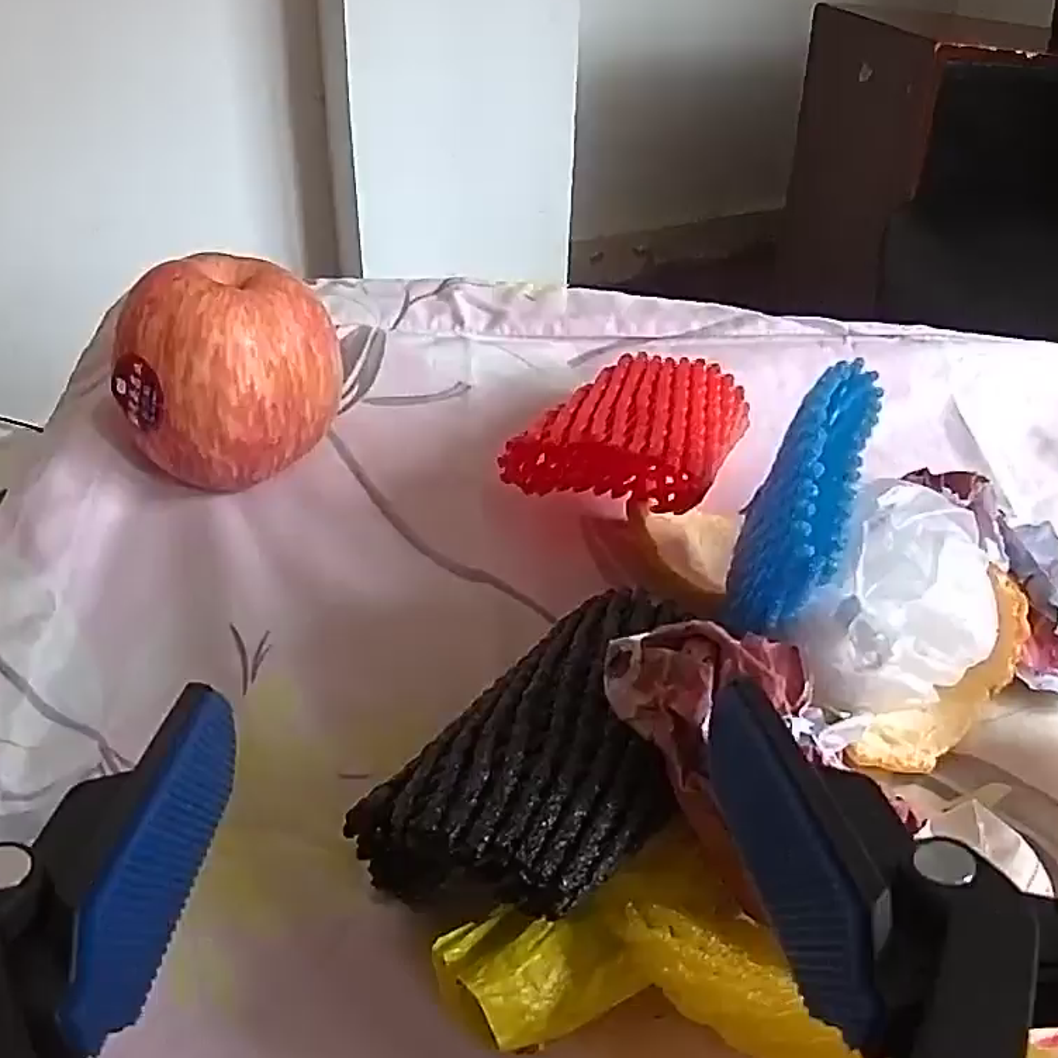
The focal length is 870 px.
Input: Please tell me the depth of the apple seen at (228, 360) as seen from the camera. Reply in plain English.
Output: Looks like 0.263 metres.
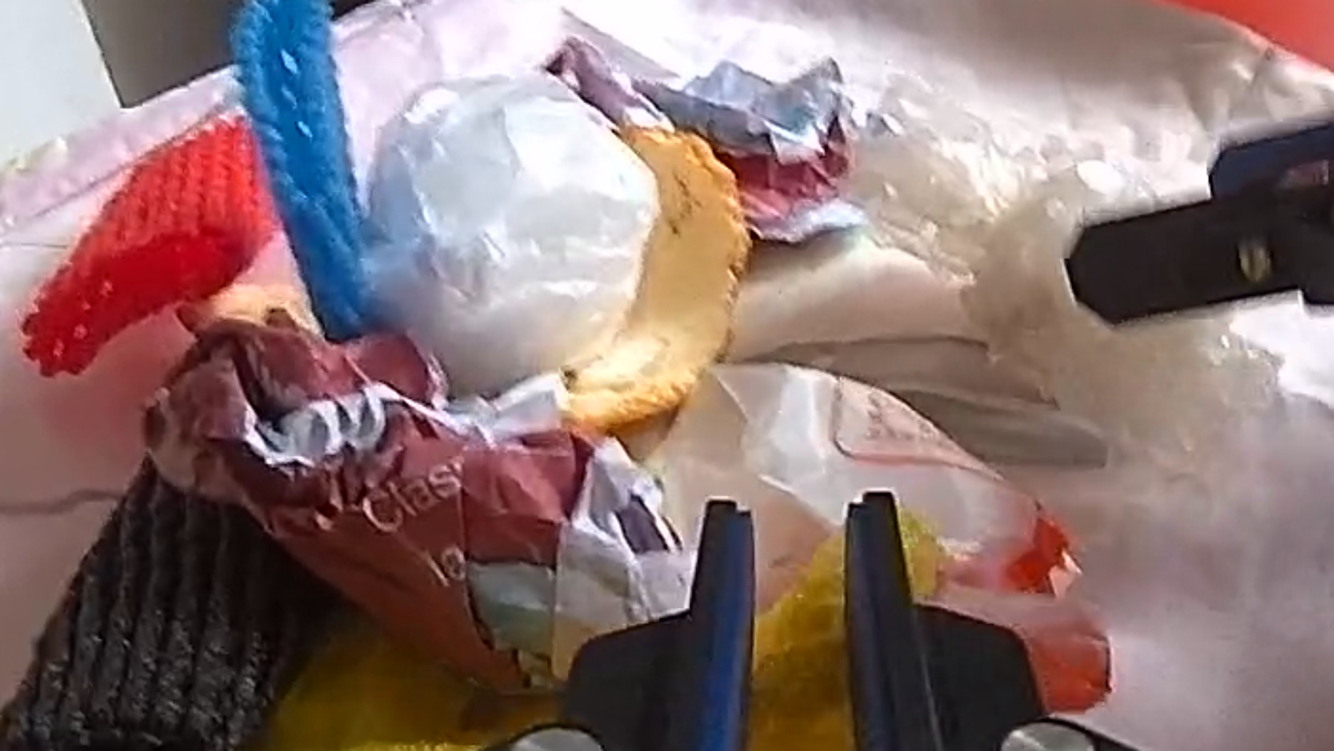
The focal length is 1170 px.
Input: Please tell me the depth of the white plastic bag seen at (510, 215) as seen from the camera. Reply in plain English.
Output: Looks like 0.204 metres.
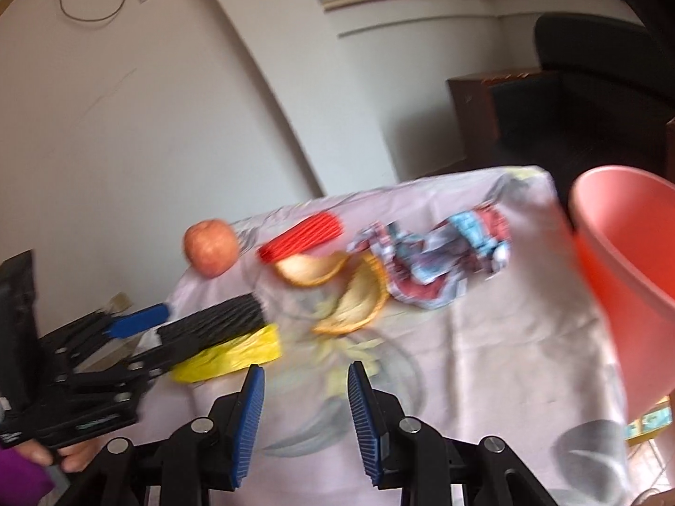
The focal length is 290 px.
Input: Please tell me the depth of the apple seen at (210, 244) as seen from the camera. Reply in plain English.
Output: Looks like 0.365 metres.
